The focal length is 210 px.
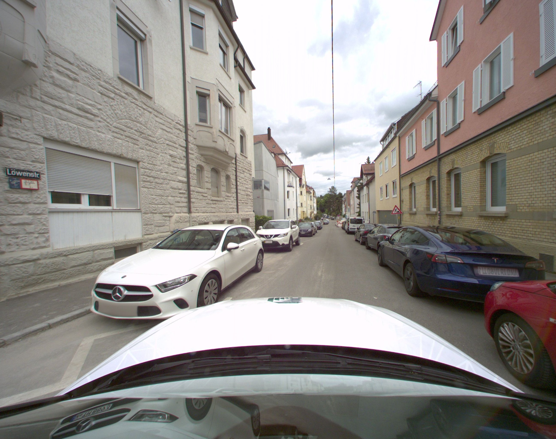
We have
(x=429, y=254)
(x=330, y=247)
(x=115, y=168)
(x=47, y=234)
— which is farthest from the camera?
(x=330, y=247)

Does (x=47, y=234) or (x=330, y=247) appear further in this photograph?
(x=330, y=247)

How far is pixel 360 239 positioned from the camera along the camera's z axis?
1375cm

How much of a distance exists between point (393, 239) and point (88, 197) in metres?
8.38

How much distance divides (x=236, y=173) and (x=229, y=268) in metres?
10.1

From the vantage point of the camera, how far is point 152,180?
23.3 ft

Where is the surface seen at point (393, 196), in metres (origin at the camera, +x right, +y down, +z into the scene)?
(10.28, -2.01, 19.09)

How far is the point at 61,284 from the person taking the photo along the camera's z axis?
459cm

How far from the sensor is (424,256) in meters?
3.85

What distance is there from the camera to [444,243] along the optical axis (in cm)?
382

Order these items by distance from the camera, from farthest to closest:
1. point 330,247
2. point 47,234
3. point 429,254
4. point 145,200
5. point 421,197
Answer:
point 421,197 > point 330,247 > point 145,200 > point 47,234 > point 429,254

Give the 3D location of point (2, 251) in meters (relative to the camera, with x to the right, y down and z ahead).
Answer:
(-5.12, 0.61, 3.81)

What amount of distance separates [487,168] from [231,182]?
11.9 meters

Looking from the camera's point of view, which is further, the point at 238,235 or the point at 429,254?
the point at 238,235

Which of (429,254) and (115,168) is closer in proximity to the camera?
(429,254)

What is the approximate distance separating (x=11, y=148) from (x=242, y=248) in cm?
481

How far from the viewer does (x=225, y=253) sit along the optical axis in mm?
4128

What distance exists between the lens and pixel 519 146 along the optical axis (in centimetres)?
624

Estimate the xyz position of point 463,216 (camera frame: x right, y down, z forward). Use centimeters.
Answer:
(790, -6, 907)

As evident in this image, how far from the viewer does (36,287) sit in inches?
166

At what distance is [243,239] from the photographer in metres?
5.29

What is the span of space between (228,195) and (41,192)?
26.8ft

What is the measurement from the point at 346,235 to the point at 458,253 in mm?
18823
